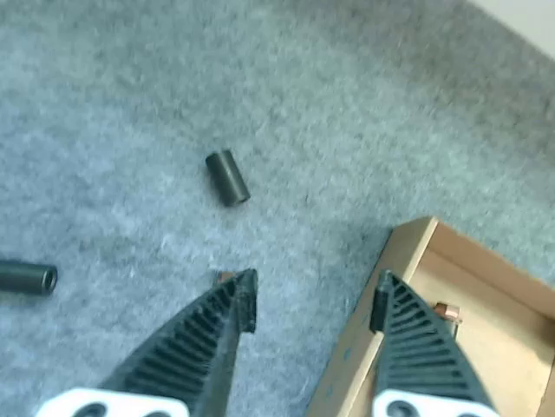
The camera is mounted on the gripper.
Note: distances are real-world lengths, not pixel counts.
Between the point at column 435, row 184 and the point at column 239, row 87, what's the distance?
Straight line: 0.158 meters.
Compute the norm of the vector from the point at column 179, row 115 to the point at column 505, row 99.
Around 0.251 meters, point to point.
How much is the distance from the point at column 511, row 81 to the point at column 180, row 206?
0.276 meters or so.
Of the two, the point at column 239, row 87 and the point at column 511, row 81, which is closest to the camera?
Pretty sure it's the point at column 239, row 87.
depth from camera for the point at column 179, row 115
0.263 meters or so.
